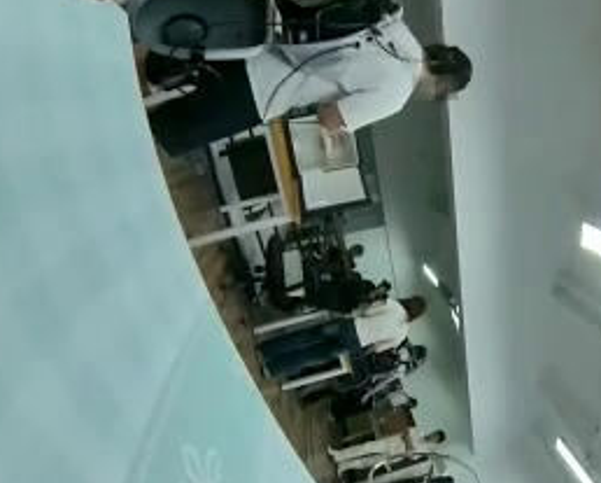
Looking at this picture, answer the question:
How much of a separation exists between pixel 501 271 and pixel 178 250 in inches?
142.04

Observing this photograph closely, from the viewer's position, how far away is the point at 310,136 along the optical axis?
2616 millimetres

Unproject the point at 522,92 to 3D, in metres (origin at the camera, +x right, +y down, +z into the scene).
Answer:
(1.954, -1.609, 3.039)

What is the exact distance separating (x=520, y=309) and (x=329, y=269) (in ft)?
7.283

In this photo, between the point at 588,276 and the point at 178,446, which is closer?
the point at 178,446

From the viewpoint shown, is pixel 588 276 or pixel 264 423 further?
pixel 588 276

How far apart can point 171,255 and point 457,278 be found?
3471 millimetres

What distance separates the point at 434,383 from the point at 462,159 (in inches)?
133.02

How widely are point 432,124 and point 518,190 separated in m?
3.294

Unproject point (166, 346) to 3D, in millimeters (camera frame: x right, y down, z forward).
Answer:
(-182, 126, 487)

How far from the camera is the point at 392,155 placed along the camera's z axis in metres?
6.556

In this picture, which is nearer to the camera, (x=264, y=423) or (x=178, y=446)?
(x=178, y=446)

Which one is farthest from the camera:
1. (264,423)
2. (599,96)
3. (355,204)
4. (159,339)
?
(599,96)

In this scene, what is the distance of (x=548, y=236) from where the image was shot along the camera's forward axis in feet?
10.620

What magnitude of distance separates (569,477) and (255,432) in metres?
4.487

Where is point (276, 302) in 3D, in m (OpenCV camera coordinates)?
(-0.206, 0.476, 2.997)

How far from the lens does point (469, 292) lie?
3.480m

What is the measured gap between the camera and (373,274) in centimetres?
694.9

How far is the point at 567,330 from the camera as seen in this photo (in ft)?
10.610

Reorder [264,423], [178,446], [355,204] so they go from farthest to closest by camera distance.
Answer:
[355,204] → [264,423] → [178,446]

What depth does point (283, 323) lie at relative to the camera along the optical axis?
313.2cm

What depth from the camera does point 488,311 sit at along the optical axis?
3.507 metres

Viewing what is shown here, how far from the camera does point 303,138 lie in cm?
260.5
